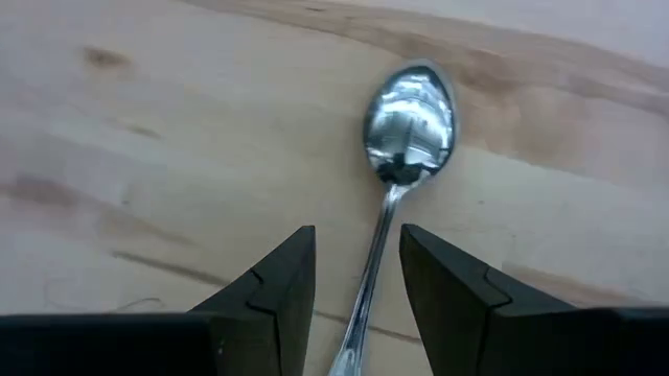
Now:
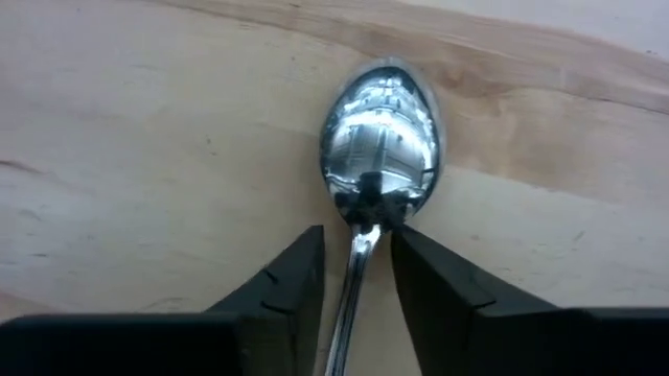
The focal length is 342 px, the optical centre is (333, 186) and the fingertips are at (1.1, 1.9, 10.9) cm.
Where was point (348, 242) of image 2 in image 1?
[382, 193]
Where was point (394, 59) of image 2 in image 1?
[424, 60]
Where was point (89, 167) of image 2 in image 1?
[190, 135]
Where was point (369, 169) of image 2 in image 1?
[399, 145]
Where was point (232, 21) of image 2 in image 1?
[299, 28]
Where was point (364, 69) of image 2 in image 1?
[400, 68]
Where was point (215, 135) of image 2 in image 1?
[284, 116]
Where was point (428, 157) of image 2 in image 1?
[445, 138]
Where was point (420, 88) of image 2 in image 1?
[443, 84]
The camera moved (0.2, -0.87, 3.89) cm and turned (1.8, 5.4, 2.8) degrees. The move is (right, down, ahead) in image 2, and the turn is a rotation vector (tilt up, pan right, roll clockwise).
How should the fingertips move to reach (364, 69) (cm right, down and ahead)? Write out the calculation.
In image 1: (400, 68)
Lens distortion: small
With the camera's turn undone = (400, 68) rotated by (-1.8, -5.4, -2.8) degrees = (361, 79)
Parallax in y = 79 − 69 = 10 px
Pixels from centre = 79 − 186 = -107 px
Depth = (focal length × move down − pixels from centre × move ahead) / parallax = (342 × (-0.87) − (-107) × 3.89) / 10 = (-297.54 − (-416.23)) / 10 = 118.69 / 10 = 11.9 cm
Right of the camera = (x − centre x) × depth / focal length = (364 − 333) × 11.9 / 342 = 1.1 cm
Down from the camera = (y − centre y) × depth / focal length = (69 − 186) × 11.9 / 342 = -4.1 cm
From the fingertips = (right, down, depth) − fingertips = (1.1, -4.1, 11.9) − (1.1, 1.9, 10.9) = (0.0, -6.0, 1.0) cm
Would the fingertips close on that exact spot? no
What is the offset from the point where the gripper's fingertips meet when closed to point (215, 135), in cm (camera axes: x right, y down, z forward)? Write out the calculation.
In image 1: (284, 116)
Lens distortion: small
With the camera's turn undone = (284, 116) rotated by (-1.8, -5.4, -2.8) degrees = (248, 129)
Parallax in x = 248 − 215 = 33 px
Pixels from centre = 248 − 333 = -85 px
Depth = (focal length × move right − pixels from centre × move ahead) / parallax = (342 × 0.2 − (-85) × 3.89) / 33 = (68.4 − (-330.65)) / 33 = 399.05 / 33 = 12.1 cm
Right of the camera = (x − centre x) × depth / focal length = (215 − 333) × 12.1 / 342 = -4.2 cm
Down from the camera = (y − centre y) × depth / focal length = (135 − 186) × 12.1 / 342 = -1.8 cm
From the fingertips = (right, down, depth) − fingertips = (-4.2, -1.8, 12.1) − (1.1, 1.9, 10.9) = (-5.3, -3.7, 1.2) cm
Would the fingertips close on that exact spot? no
